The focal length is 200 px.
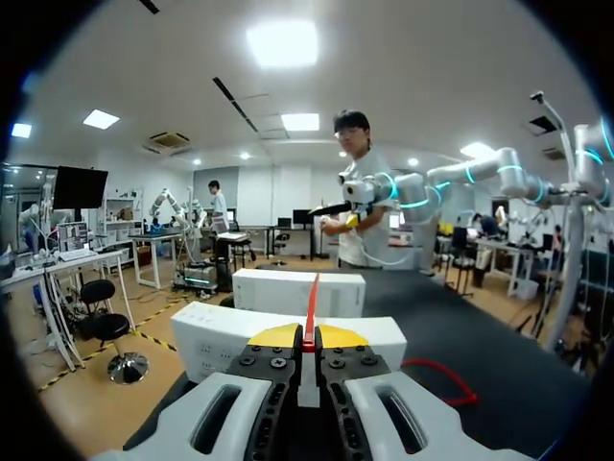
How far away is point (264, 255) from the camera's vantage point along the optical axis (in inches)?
199.42

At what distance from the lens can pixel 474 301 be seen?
2.04 meters

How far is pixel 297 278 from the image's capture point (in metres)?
0.42

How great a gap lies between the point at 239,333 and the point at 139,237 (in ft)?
10.22

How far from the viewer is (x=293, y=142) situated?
3.85 m

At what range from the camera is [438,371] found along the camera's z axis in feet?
0.76

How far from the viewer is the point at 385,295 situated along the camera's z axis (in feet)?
1.97

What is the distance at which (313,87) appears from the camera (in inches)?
80.23

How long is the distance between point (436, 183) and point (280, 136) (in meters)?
3.63

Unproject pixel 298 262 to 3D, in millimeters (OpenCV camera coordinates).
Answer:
(-284, 559, 4492)

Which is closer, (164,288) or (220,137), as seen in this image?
(164,288)

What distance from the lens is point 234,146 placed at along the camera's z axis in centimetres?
381.4

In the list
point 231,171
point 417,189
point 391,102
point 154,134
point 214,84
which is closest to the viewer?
point 417,189

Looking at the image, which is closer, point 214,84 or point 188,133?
point 214,84

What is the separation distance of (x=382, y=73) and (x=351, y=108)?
96.0 centimetres

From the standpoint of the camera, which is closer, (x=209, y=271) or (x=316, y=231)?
(x=209, y=271)

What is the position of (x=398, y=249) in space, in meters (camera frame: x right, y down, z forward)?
(0.845, 0.114, 1.850)

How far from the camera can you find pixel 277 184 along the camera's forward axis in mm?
5366

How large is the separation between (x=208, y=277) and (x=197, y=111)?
2.45m

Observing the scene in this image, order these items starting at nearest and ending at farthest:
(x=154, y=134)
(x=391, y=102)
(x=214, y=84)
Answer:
(x=214, y=84), (x=391, y=102), (x=154, y=134)

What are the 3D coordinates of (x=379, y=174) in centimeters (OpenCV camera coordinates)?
(24.3, -22.7, 67.8)

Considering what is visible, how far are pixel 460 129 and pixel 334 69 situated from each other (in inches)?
96.72

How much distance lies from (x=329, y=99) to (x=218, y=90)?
59.07 inches
